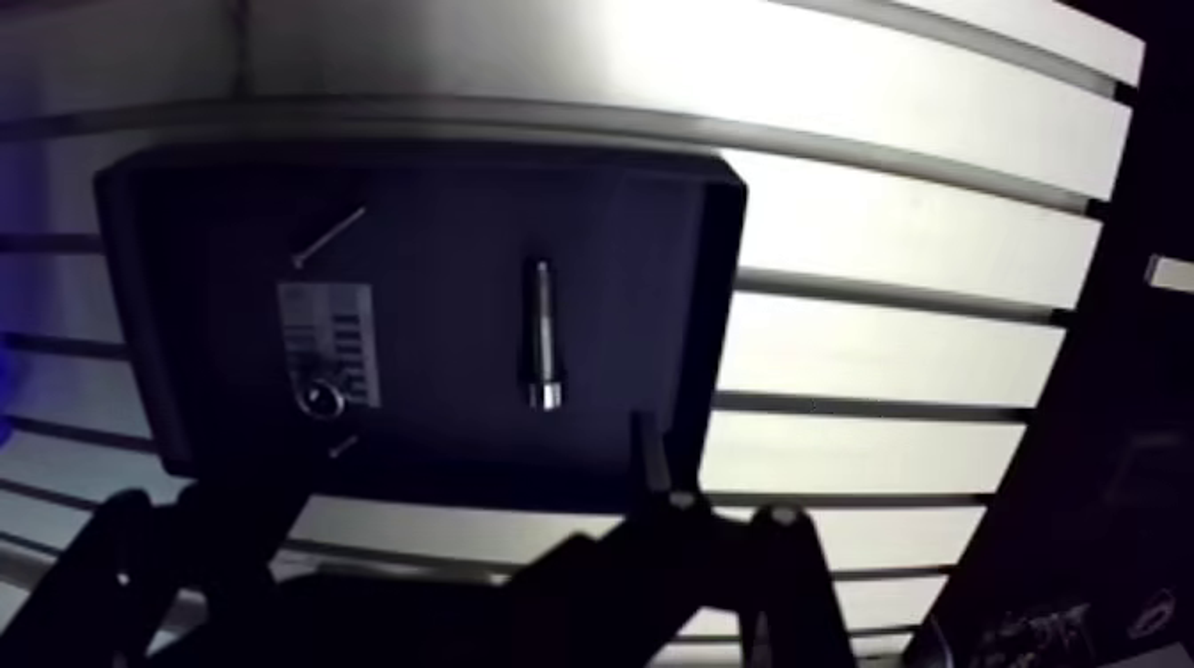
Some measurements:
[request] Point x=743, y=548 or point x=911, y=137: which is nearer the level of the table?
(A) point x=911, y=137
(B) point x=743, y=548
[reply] A
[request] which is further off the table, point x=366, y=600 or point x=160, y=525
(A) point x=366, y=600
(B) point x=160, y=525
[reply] A
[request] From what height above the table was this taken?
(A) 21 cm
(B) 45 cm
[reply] A
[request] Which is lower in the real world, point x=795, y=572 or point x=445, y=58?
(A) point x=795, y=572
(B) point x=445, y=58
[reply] B
